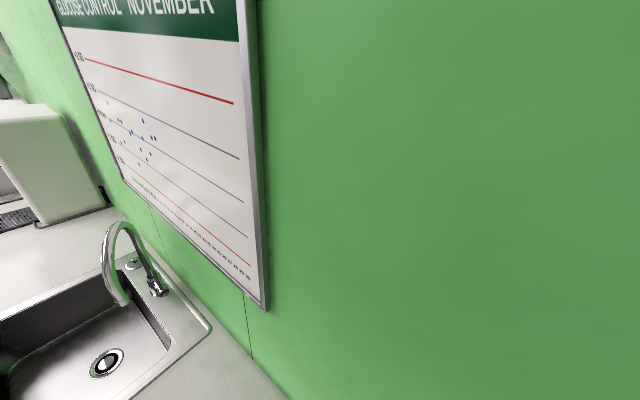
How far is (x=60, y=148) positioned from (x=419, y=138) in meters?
1.433

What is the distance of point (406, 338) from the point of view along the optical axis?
0.240m

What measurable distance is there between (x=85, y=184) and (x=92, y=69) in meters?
0.829

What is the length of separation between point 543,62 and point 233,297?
622mm

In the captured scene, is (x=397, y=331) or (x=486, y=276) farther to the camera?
(x=397, y=331)

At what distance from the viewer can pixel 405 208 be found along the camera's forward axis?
0.184 m

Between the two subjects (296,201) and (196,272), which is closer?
(296,201)

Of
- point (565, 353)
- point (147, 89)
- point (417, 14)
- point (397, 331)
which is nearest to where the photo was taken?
point (417, 14)

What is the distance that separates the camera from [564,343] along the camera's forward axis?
0.494 feet

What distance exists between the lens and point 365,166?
19.2cm

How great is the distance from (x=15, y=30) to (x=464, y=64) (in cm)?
182.7

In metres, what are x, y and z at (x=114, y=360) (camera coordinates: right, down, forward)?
(-0.695, 0.543, 0.766)

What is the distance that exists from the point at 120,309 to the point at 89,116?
0.736 m

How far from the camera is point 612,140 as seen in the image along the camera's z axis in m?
0.106

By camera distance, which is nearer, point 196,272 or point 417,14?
point 417,14

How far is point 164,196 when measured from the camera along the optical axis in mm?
560

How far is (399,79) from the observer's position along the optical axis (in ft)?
0.495

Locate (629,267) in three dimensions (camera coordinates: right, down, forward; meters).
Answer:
(0.162, 0.035, 0.119)

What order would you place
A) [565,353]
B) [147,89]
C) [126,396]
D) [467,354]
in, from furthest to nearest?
1. [126,396]
2. [147,89]
3. [467,354]
4. [565,353]

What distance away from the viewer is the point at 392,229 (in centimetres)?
19.9

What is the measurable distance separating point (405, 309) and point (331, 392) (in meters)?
0.309

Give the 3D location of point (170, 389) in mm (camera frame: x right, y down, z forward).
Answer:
(-386, 489, 585)

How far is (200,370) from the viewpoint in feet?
2.050
